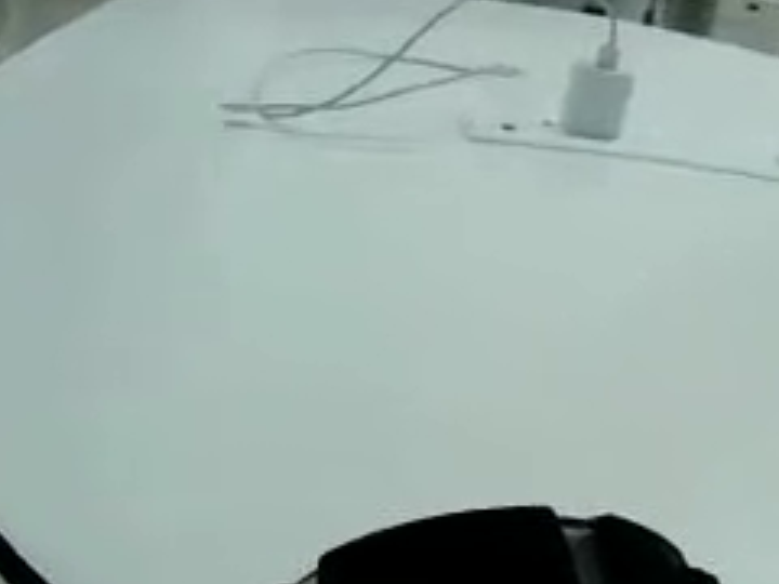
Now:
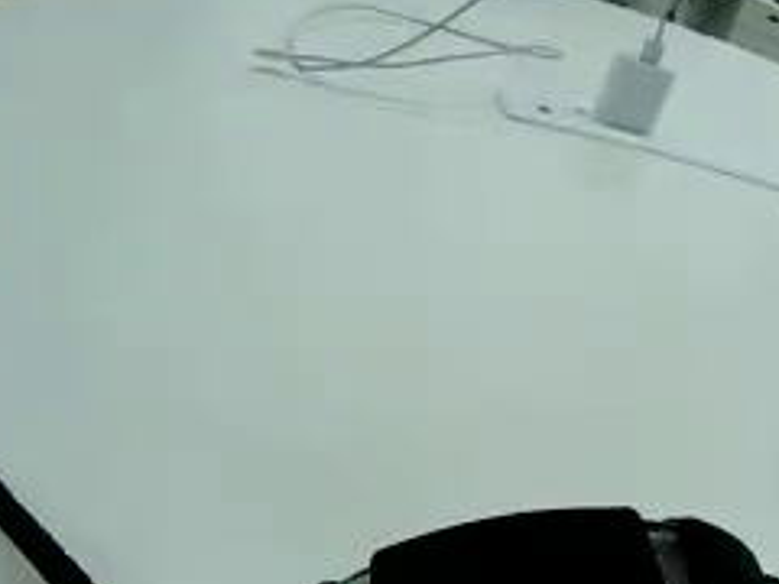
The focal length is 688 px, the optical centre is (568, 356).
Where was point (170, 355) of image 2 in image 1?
[154, 406]
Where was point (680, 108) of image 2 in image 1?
[644, 110]
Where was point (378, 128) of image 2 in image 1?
[345, 166]
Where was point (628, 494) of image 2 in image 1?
[598, 496]
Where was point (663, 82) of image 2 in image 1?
[623, 86]
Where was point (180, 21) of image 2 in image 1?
[150, 83]
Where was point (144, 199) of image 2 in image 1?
[123, 262]
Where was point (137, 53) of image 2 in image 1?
[111, 120]
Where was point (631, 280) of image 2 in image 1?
[600, 286]
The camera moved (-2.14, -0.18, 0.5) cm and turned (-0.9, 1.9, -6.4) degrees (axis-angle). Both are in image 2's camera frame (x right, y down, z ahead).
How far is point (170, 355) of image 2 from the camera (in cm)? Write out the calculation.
In image 1: (154, 406)
Lens distortion: too large to triangulate
Estimated depth ≈ 19.2 cm
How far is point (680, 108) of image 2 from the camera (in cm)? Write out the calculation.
In image 1: (644, 110)
Lens distortion: too large to triangulate
Estimated depth ≈ 59.2 cm
